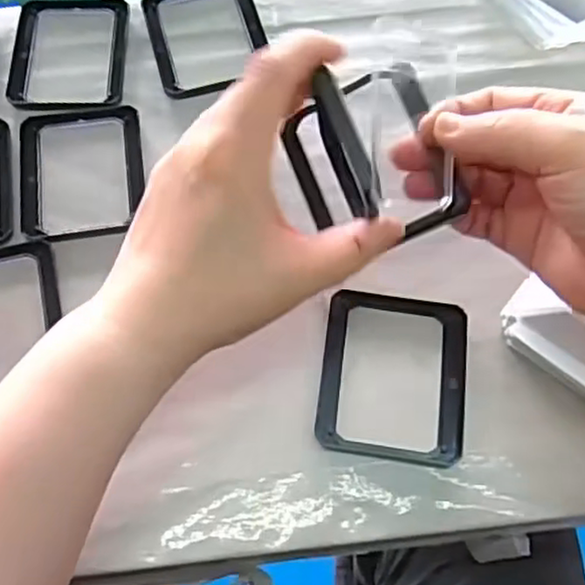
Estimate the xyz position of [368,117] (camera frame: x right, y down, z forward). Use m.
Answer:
(0.041, -0.095, 0.374)

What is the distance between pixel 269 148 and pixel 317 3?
23.0 cm

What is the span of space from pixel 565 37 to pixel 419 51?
87 millimetres

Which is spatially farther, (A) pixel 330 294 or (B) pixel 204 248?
(A) pixel 330 294

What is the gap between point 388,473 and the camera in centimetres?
33.0

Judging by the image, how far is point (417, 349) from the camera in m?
0.35

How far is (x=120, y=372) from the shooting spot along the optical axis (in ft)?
0.79

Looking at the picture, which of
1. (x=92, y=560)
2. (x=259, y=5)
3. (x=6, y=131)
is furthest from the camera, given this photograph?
(x=259, y=5)

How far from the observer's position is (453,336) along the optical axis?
13.84 inches

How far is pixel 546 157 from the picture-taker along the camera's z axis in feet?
0.82

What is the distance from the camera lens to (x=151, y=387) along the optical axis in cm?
25.2

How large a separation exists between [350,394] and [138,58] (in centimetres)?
24.2

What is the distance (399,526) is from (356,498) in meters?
0.02

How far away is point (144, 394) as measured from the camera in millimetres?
252

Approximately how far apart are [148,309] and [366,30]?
0.27 meters

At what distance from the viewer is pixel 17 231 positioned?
36.7 cm

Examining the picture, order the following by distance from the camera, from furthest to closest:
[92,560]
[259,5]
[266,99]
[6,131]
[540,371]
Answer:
1. [259,5]
2. [6,131]
3. [540,371]
4. [92,560]
5. [266,99]

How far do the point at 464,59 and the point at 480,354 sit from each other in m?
0.18

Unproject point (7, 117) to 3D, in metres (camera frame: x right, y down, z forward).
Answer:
(-0.168, -0.103, 0.391)

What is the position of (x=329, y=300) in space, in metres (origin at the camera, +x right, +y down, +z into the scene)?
(0.019, 0.004, 0.352)

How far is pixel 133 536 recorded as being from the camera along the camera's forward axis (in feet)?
1.04

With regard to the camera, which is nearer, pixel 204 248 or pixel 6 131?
pixel 204 248

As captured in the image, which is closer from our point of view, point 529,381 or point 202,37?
point 529,381
